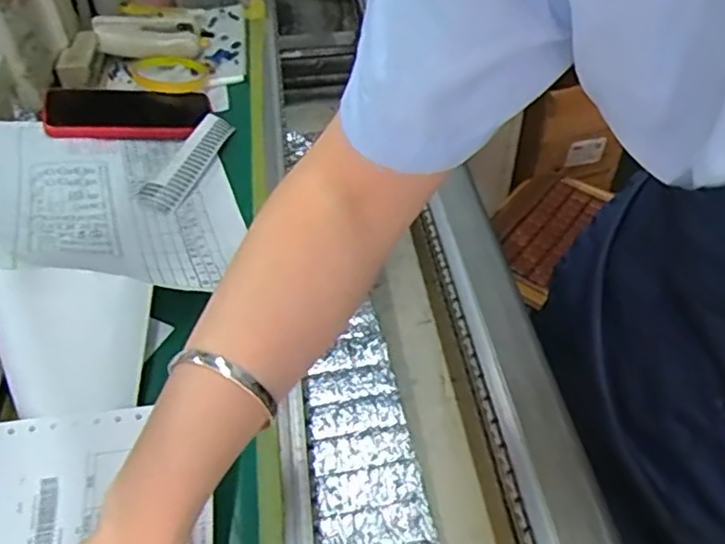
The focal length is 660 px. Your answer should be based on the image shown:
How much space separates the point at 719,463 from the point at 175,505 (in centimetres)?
32.4

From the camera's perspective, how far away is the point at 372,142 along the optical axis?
0.954 feet

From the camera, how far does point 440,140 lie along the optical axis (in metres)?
0.28

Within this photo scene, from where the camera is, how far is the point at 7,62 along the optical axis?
0.73 m

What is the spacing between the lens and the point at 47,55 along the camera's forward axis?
0.82 m

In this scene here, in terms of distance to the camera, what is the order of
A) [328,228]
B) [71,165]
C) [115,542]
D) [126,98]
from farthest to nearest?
[126,98]
[71,165]
[328,228]
[115,542]

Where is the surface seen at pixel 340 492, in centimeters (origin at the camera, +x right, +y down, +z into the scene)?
(-1.7, 17.3, 51.4)

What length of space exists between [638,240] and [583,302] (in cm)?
8.2

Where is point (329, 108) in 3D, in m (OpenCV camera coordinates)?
(-0.047, -0.235, 0.947)

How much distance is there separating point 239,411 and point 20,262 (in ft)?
0.78

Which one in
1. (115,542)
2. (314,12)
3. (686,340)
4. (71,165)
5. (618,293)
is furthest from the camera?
(314,12)

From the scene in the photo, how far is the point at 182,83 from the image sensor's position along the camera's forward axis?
717 mm

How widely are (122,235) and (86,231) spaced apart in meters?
0.03

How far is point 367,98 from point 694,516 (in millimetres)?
366

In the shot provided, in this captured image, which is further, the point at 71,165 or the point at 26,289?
the point at 71,165

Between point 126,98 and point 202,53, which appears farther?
point 202,53

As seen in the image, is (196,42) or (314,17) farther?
(314,17)

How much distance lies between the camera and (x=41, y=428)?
1.319ft

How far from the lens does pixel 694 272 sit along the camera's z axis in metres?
0.33

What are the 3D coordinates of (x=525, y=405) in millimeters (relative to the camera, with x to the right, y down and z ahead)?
(111, 91, 445)

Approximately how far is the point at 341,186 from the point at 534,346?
234mm

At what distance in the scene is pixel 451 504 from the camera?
1.672 ft

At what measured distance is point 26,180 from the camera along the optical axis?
56.8 centimetres
